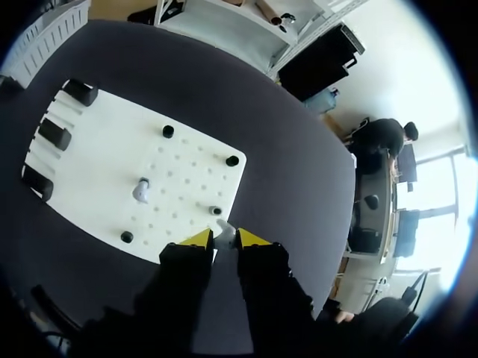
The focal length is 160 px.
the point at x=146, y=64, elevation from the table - 0.0 inches
